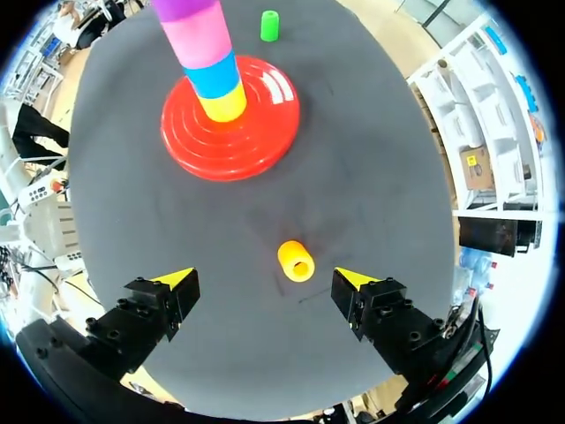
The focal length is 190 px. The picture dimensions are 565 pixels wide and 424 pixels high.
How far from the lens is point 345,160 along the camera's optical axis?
0.21m

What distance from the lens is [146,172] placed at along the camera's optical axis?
20.5cm

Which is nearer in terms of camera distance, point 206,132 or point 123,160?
point 206,132

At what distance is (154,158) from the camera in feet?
0.67

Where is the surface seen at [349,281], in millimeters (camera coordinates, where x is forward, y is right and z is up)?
(88, 41, -40)

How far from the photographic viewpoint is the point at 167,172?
206 mm

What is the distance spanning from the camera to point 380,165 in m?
0.21

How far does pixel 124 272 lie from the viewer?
0.20 meters

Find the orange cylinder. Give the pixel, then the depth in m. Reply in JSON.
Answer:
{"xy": [297, 261], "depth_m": 0.157}

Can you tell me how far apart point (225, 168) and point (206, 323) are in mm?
205

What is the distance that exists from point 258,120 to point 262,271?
0.557 feet

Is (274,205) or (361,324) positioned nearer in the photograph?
(361,324)

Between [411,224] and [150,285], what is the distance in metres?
0.30

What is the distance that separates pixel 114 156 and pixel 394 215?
417 mm

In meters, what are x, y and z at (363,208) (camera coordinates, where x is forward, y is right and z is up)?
(0.213, 0.114, -0.002)

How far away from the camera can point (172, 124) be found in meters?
0.18

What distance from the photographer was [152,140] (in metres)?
0.20
